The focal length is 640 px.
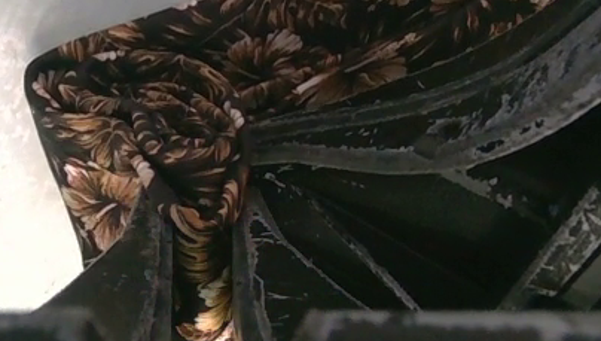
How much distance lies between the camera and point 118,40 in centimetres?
14.4

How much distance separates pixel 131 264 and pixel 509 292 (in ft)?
0.198

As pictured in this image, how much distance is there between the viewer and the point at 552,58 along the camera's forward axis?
9.9cm

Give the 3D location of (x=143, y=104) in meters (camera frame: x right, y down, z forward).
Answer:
(-0.034, -0.014, 0.135)

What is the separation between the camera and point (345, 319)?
3.6 cm

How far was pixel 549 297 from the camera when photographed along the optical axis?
0.103 meters

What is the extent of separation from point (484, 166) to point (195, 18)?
0.252 ft

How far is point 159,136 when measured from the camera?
12.6cm

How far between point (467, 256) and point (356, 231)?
24mm

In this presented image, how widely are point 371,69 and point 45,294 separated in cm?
11.9

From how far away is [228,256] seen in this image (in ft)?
0.408

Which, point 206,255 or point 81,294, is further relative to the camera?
point 206,255

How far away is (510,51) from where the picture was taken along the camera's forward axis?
11.8 cm

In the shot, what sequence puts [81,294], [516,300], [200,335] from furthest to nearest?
1. [200,335]
2. [516,300]
3. [81,294]

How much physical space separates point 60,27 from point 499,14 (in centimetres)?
10.8

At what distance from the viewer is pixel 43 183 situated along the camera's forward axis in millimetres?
167

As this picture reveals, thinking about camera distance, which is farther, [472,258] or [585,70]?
[472,258]

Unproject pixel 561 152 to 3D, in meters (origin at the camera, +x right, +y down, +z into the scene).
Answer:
(0.037, -0.003, 0.098)

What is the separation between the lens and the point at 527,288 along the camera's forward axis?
4.11 inches

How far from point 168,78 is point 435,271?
7.1 centimetres

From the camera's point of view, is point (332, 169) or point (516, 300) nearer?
point (516, 300)

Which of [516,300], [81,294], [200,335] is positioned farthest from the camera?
[200,335]

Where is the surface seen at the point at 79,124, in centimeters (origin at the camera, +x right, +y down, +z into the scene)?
(-4.8, -1.0, 13.5)
